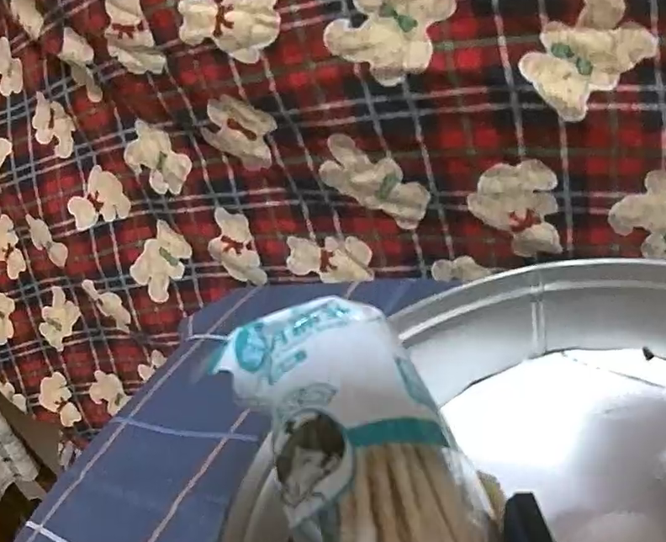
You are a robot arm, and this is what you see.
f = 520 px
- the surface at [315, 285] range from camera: 41.2 cm
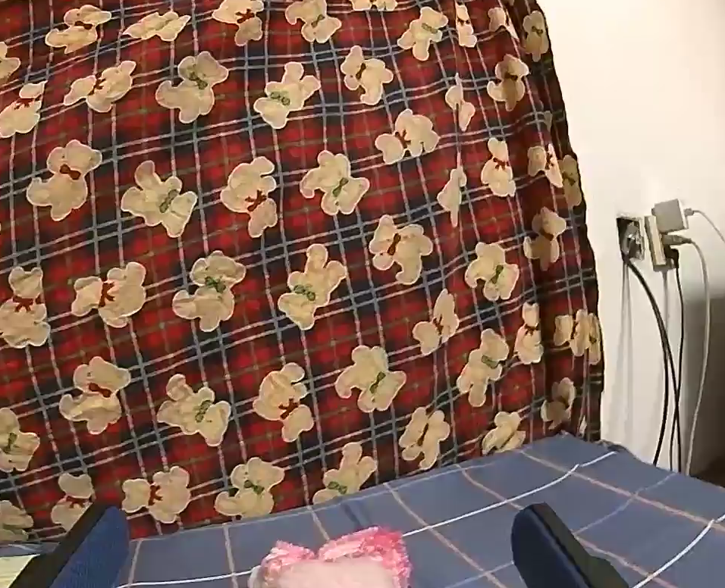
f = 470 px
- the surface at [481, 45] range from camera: 57.9 cm
